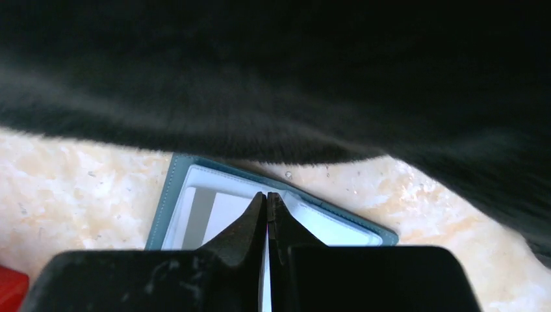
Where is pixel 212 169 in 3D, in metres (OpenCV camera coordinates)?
(-0.043, 0.008, 0.192)

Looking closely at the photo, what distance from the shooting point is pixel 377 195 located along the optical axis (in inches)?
7.24

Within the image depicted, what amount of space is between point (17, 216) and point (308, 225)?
242mm

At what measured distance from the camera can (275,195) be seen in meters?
0.134

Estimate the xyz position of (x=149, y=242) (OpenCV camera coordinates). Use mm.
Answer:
(-98, 65, 217)

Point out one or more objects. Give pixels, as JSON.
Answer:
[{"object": "cloth", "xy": [273, 65]}]

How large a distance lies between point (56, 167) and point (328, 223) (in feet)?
0.678

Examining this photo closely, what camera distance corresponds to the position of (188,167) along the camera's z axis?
193 mm

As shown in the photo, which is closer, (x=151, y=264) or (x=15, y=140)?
(x=151, y=264)

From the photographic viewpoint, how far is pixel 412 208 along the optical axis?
7.21 inches

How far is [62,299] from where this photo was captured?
3.0cm

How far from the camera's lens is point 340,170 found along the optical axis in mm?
182

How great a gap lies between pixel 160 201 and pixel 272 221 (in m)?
0.134

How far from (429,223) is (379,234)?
1.32 inches

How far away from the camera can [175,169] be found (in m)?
0.195

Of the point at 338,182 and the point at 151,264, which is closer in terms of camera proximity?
the point at 151,264

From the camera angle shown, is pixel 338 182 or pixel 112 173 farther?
pixel 112 173

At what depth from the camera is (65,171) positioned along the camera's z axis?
21.1 centimetres
